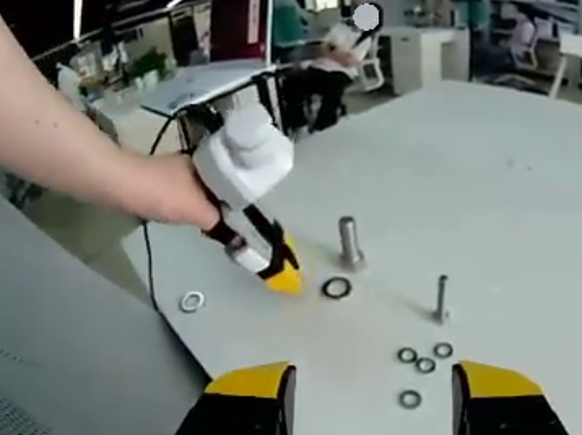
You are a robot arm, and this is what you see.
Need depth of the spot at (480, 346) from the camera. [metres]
The spot at (480, 346) sits about 0.267 metres away.

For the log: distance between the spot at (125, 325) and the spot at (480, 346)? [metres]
My estimate is 0.378 metres.

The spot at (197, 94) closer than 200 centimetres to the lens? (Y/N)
Y

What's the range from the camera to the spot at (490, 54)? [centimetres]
Looks like 338.0 centimetres.

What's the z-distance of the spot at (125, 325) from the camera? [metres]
Close to 0.357 metres.

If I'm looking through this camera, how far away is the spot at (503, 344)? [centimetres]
About 25.9 centimetres.

